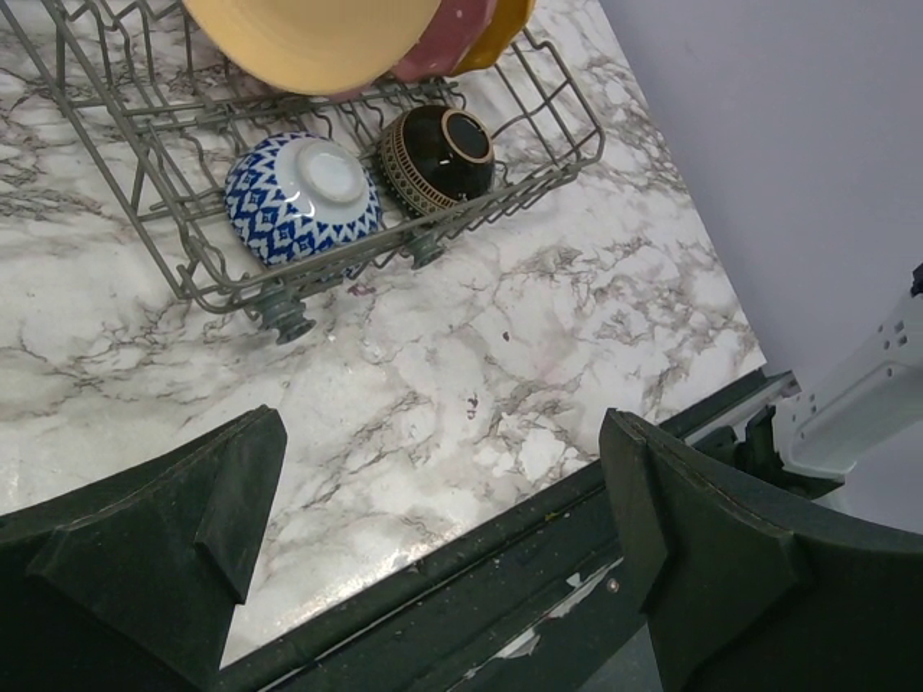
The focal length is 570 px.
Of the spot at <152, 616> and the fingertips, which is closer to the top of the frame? the fingertips
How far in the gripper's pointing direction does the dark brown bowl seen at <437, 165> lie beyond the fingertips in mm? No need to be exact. 338
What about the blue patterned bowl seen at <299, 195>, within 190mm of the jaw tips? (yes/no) no
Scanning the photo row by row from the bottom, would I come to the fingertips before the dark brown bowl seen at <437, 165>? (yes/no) yes
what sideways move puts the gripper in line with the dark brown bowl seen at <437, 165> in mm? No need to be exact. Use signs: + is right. -17
